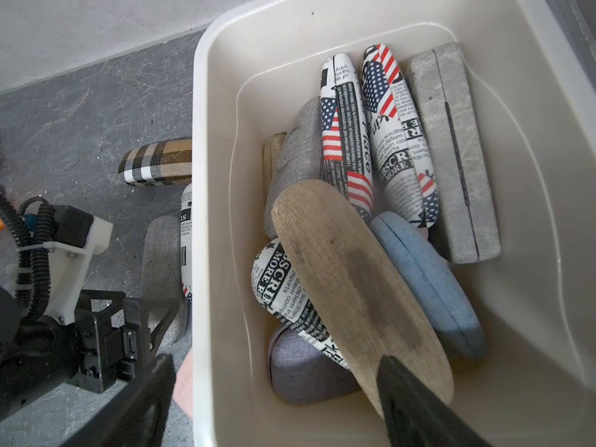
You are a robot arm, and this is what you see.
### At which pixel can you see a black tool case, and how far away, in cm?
Not visible.

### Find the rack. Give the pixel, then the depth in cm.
Rack not visible.

### camera to the plaid case distance pls
Use cm.
35.5 cm.

### Tell me the distance from the viewpoint to the spot at pixel (x=327, y=104). Use cm.
22.0 cm.

### Depth estimate for the spot at pixel (x=496, y=272), please. Use cm.
21.1 cm.

### How far into the scene is the cream tub @ (x=538, y=309), counting from the camera, in cm?
17.6 cm.

### At which pixel can you see a tan case, and how far away, in cm?
(x=353, y=286), 15.0 cm

